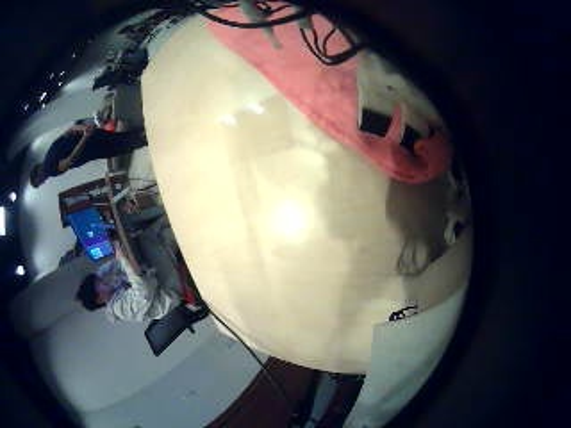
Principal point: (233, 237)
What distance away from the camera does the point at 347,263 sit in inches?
3.34

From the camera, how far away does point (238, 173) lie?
119mm

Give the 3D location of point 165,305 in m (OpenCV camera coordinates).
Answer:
(-0.510, 0.514, 0.863)

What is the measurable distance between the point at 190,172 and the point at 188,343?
2.10 m

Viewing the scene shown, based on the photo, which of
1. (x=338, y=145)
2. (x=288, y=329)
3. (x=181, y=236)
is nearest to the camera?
(x=338, y=145)

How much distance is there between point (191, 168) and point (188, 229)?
9.7 cm

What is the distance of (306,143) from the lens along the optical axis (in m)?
0.07

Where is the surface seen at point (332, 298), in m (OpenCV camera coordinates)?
(0.094, 0.058, 0.101)

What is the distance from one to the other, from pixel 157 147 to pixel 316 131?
0.25 meters

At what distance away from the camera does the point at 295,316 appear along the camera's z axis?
0.14m

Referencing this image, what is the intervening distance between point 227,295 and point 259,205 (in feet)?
0.53

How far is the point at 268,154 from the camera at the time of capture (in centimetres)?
9.5

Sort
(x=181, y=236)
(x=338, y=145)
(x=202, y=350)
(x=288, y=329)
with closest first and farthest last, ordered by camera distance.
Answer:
(x=338, y=145), (x=288, y=329), (x=181, y=236), (x=202, y=350)

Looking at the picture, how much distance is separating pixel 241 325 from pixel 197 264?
0.479ft

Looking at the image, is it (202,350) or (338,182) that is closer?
(338,182)

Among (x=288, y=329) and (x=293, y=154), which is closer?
(x=293, y=154)

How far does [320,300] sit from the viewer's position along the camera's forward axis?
0.11 metres

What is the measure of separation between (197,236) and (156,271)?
910 millimetres

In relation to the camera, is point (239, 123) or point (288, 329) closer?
point (239, 123)

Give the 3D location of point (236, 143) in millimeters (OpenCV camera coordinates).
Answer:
(3, -87, 107)

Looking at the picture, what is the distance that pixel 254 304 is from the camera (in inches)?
6.98

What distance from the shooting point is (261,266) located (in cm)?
14.4

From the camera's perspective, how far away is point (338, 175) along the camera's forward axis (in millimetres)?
70
